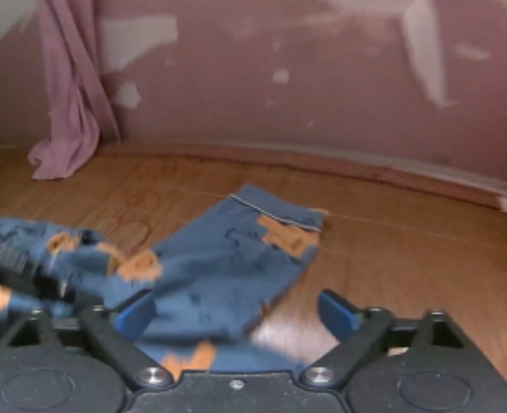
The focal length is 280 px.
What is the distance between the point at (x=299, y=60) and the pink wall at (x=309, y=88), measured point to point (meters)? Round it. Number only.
0.05
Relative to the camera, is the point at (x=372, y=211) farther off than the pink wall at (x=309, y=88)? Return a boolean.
False
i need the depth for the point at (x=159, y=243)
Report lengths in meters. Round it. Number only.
0.30
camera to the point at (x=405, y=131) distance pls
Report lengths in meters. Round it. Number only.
0.40
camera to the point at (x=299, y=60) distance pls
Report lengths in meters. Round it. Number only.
0.41
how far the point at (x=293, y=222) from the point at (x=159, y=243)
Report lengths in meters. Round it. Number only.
0.15
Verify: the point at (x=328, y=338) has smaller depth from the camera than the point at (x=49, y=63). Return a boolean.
True
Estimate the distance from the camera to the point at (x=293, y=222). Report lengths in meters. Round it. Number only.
0.32
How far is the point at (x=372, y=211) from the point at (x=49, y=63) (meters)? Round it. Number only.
0.71
